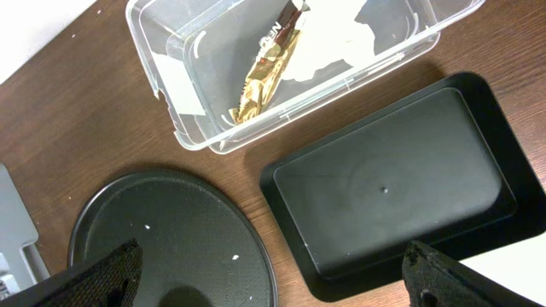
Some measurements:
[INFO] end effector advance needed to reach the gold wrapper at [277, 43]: 252 millimeters
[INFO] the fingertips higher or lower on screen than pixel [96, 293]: higher
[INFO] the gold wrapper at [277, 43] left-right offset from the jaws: right: 6 millimeters
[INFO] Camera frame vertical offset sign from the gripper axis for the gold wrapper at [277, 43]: up
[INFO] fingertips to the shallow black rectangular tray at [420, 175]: 301 millimeters
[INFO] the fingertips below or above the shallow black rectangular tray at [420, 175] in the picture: below
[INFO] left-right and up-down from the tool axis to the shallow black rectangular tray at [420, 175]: right: 180 millimeters; down: 93 millimeters
